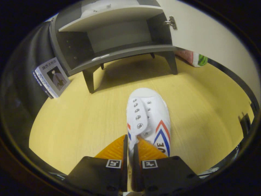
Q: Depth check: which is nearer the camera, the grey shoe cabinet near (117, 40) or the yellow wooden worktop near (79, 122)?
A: The yellow wooden worktop.
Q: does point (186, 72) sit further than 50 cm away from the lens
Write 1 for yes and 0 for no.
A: 0
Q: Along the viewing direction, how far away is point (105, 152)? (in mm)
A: 87 mm.
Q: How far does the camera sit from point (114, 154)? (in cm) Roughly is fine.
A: 8 cm.
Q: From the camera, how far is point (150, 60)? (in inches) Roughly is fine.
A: 16 in.
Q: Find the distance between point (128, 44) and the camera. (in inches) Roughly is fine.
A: 17 in.
